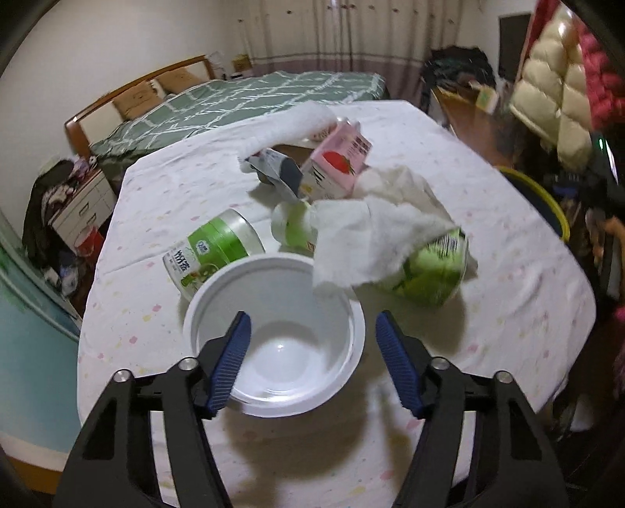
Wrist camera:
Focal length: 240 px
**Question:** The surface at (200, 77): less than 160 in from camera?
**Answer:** yep

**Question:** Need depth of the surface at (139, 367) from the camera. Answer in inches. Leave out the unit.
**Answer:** 5.7

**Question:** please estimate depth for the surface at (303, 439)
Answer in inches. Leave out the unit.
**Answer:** 4.6

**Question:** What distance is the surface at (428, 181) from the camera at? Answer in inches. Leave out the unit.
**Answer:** 10.5

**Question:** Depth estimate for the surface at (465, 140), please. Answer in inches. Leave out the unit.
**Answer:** 30.0

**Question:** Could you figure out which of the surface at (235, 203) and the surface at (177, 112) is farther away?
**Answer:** surface at (177, 112)

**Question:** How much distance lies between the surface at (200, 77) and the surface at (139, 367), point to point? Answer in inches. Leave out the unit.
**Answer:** 121.7

